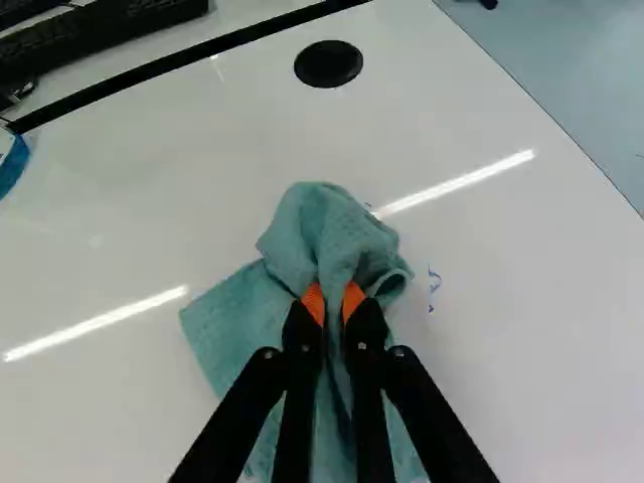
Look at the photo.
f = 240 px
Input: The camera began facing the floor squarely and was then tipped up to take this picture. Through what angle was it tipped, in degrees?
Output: 22
